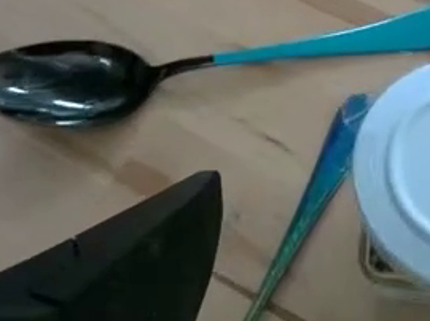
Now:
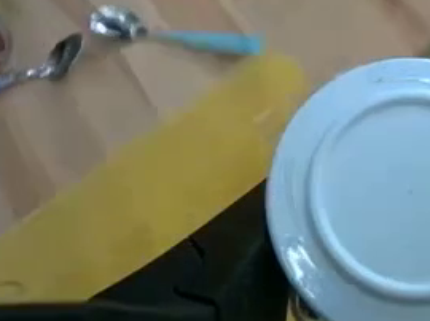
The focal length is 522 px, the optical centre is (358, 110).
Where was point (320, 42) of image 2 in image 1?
out of view
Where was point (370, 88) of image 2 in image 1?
moved
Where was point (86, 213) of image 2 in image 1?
out of view
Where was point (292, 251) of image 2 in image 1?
moved
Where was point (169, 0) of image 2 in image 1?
out of view
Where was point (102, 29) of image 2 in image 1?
out of view
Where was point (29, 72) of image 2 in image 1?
out of view
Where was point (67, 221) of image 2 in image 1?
out of view
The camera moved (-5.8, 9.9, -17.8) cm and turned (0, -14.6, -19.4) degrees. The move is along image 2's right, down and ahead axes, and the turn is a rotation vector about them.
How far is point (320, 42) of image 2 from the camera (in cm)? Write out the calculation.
Same point in image 1: out of view, so can't triangulate
Estimated depth ≈ 39.4 cm
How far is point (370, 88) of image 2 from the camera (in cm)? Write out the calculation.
Same point in image 1: it moved, so can't triangulate
Estimated depth ≈ 8.2 cm
